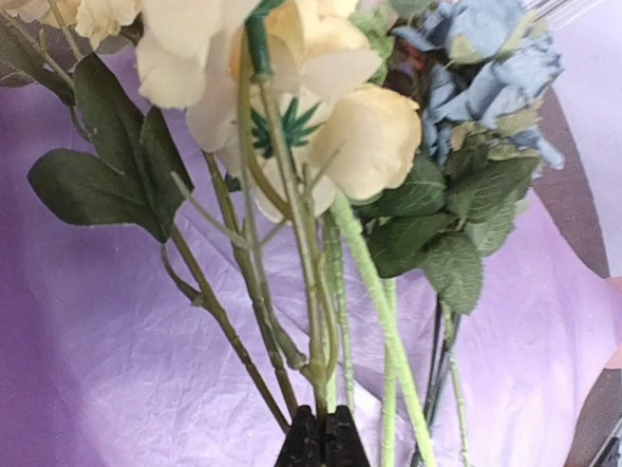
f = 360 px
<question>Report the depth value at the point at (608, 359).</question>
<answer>12.3 inches</answer>
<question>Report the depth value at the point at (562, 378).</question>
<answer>10.7 inches</answer>
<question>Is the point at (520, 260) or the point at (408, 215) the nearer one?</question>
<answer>The point at (408, 215)</answer>
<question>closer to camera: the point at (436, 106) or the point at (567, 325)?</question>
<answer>The point at (436, 106)</answer>
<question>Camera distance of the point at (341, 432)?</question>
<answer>3.0 inches</answer>
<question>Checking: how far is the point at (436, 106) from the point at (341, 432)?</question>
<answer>6.6 inches</answer>
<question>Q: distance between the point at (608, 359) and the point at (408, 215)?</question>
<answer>14.7 inches</answer>
